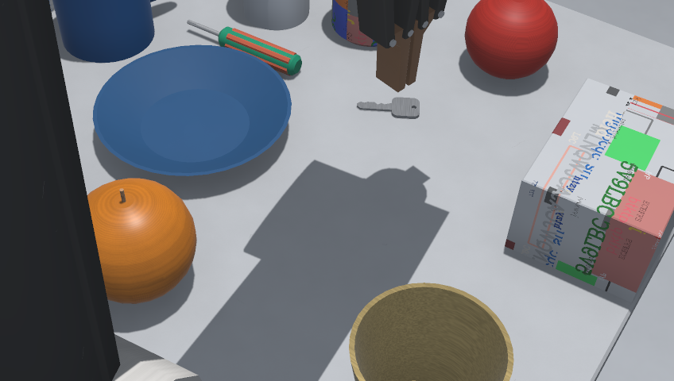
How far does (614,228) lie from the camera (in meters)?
0.57

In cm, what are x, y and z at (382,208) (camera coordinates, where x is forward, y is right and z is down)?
(65.5, 3.4, 1.3)

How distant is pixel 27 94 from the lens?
0.678 feet

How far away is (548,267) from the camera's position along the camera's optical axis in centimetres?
62.2

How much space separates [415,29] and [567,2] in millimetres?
2018

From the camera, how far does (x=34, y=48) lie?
0.20m

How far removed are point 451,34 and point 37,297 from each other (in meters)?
0.61

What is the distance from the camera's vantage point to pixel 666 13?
241.5 cm

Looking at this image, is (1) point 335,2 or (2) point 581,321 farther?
(1) point 335,2

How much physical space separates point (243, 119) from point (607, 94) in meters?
0.28

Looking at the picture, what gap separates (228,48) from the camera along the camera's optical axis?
0.74m

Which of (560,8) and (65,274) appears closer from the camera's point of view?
(65,274)

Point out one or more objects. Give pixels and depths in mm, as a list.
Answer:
- box [599,190]: 578 mm
- key [395,107]: 728 mm
- screwdriver [257,48]: 752 mm
- plate [191,110]: 717 mm

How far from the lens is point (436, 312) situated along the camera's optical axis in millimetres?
515

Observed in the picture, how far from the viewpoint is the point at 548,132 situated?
717 millimetres

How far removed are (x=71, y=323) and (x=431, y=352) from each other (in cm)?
31.0

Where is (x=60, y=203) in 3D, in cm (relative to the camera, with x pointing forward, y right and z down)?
(23.4, -7.3, 0.3)
